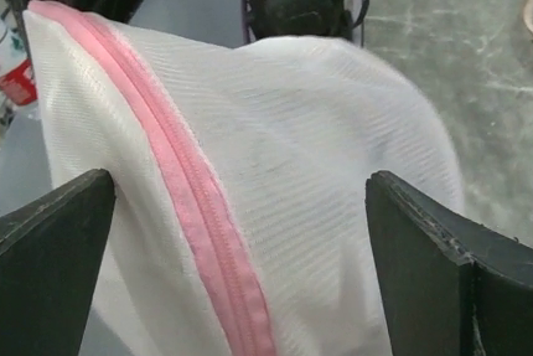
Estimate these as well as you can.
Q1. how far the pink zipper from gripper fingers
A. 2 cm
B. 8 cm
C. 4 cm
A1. A.

